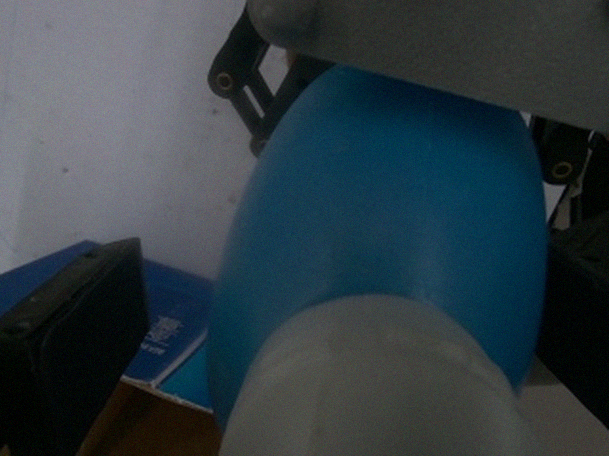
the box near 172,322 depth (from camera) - 29 cm
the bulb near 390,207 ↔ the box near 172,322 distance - 26 cm
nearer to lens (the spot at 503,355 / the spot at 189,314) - The spot at 503,355
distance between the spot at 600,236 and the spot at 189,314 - 47 cm
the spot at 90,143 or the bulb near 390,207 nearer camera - The bulb near 390,207
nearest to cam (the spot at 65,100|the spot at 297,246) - The spot at 297,246
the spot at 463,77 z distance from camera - 8 cm
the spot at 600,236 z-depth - 49 cm
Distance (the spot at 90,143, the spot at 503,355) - 38 cm
